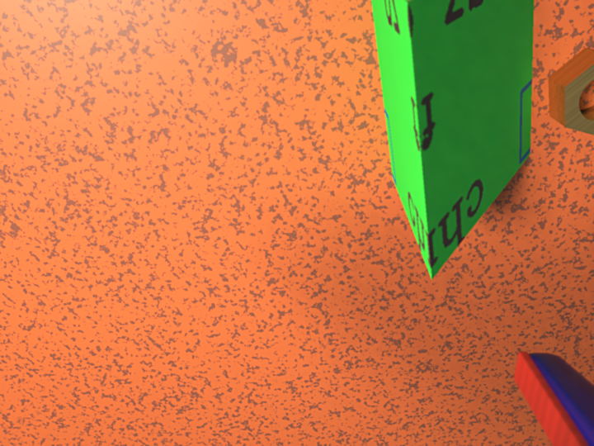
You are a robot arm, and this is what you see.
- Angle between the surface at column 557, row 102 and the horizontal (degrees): 90
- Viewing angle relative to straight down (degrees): 29
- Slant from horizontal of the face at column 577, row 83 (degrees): 1
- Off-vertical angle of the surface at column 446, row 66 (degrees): 38
